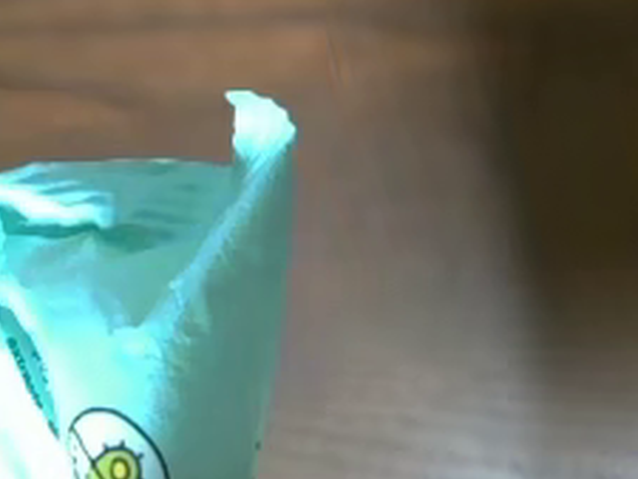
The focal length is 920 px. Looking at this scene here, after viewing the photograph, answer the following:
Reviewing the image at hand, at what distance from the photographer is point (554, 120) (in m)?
0.18

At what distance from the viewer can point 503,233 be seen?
191mm

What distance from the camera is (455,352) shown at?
0.657ft

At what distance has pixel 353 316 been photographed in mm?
212

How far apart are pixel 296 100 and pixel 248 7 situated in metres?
0.03

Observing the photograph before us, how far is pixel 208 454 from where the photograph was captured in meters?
0.07

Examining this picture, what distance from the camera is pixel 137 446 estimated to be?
7.3cm

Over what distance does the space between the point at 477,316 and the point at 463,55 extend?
0.05 m

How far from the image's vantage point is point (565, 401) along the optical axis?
0.19 metres

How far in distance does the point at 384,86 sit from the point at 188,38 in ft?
0.18

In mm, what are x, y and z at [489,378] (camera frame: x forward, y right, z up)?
(197, 33, -28)

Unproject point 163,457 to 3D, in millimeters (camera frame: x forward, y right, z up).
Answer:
(73, -13, -18)

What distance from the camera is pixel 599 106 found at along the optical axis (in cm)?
17.9

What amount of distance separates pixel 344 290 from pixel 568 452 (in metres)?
0.06

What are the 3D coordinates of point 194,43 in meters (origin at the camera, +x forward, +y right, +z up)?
(0.226, -0.031, 0.049)

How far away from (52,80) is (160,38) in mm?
43

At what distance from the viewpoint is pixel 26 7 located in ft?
0.84

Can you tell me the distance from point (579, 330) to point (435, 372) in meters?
0.03
